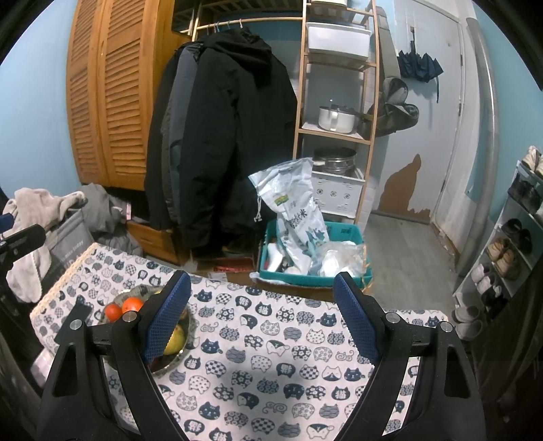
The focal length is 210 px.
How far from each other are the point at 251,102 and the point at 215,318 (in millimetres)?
608

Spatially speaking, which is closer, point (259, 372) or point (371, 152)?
point (259, 372)

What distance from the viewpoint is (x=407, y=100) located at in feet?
3.458

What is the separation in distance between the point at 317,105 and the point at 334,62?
10.06 inches

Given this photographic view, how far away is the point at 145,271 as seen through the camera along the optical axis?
20.66 inches

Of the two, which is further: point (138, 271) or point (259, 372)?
point (138, 271)

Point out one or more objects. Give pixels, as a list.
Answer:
- bowl (176, 360)
- pear (176, 338)
- shoe rack (509, 244)

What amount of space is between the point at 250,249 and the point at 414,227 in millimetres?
1445

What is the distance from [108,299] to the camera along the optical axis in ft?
1.447

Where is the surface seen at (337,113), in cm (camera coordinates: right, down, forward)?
(27.4, -38.9, 66.0)

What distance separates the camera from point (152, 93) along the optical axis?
577 millimetres

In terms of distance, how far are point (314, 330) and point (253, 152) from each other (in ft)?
1.723

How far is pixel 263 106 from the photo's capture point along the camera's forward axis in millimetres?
678

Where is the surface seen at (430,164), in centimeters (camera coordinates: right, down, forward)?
(135.2, -44.3, 124.6)

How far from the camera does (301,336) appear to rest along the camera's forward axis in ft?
1.333

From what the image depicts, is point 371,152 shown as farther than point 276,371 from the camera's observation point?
Yes

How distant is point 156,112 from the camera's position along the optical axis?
597 mm

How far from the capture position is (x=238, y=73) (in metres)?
0.539
